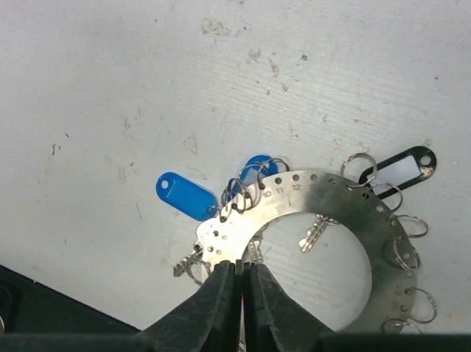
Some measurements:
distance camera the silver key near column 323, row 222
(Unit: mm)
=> 263 millimeters
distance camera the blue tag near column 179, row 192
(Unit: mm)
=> 284 millimeters
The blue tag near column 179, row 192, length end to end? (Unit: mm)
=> 49 millimeters
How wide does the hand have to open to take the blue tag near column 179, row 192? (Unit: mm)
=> 23 millimeters
